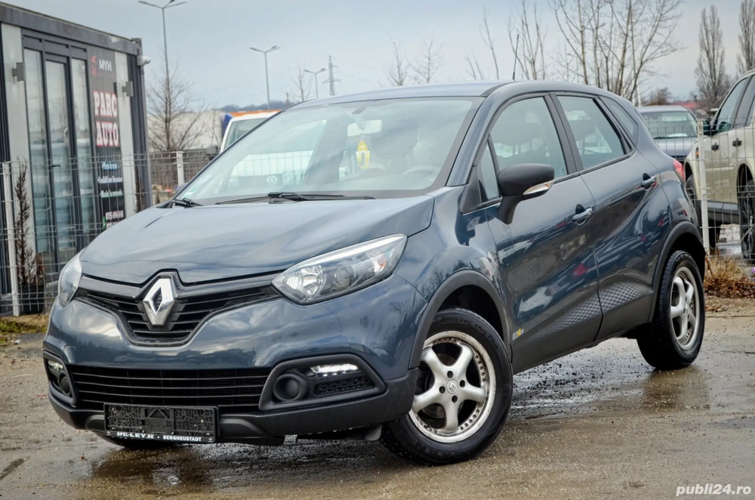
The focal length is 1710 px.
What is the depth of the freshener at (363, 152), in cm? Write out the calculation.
Edges: (363, 140), (363, 169)
True size ≈ 13.1 cm
Size in pixels = 169 − 140 = 29 px
Distance = focal length × true size ÷ size in pixels = 1710 × 13.1 ÷ 29 = 772.4 cm
